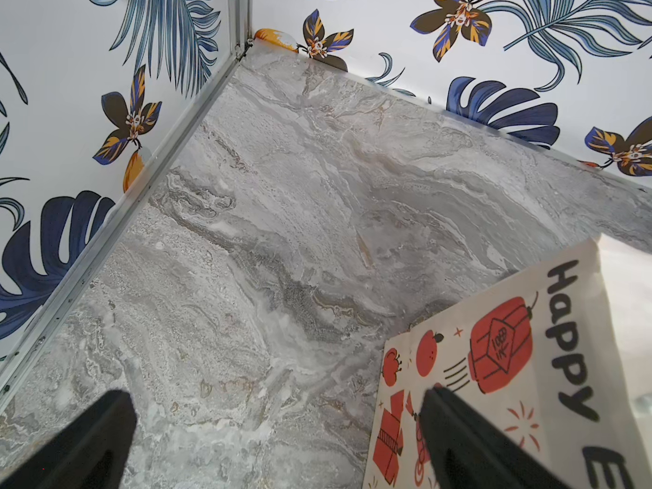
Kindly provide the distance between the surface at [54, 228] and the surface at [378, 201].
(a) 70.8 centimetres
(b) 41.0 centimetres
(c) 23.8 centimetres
(b)
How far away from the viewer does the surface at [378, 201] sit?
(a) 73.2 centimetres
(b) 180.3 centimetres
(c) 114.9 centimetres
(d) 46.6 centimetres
(d)
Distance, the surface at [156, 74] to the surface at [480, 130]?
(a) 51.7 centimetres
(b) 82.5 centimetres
(a)
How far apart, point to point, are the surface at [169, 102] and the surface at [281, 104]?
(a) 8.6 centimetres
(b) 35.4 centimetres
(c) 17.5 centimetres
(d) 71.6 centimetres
(c)
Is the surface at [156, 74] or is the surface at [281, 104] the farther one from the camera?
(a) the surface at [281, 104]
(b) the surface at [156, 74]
(a)
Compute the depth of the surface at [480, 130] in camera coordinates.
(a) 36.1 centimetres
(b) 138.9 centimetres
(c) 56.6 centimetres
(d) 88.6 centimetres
(c)
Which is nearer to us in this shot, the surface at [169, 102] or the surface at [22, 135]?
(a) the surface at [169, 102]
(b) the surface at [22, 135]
(b)
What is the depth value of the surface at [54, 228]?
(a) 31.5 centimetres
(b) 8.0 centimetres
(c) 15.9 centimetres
(a)
